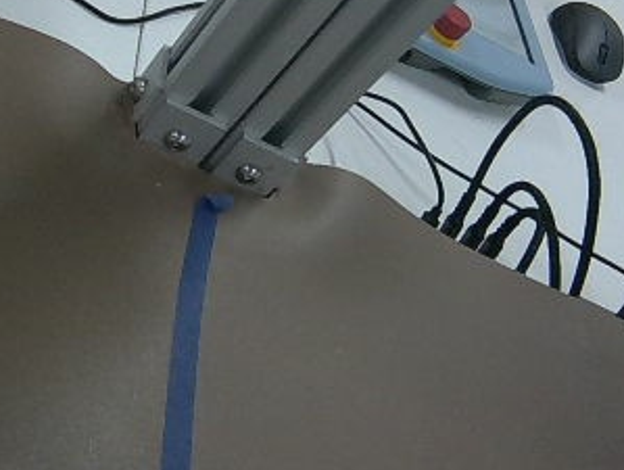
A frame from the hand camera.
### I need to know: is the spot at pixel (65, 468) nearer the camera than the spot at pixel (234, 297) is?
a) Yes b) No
a) Yes

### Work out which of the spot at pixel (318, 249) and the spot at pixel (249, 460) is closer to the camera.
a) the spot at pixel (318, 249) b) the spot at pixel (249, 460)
b) the spot at pixel (249, 460)

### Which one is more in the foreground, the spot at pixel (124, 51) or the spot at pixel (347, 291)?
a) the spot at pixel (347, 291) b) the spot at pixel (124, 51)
a) the spot at pixel (347, 291)

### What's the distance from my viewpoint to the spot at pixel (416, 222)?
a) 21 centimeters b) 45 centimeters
b) 45 centimeters

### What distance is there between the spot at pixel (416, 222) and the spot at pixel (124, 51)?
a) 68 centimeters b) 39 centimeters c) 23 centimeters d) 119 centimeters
c) 23 centimeters

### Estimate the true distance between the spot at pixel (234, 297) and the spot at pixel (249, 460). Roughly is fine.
6 centimeters

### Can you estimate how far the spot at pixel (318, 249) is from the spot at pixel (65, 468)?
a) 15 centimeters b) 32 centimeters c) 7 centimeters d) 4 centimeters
a) 15 centimeters

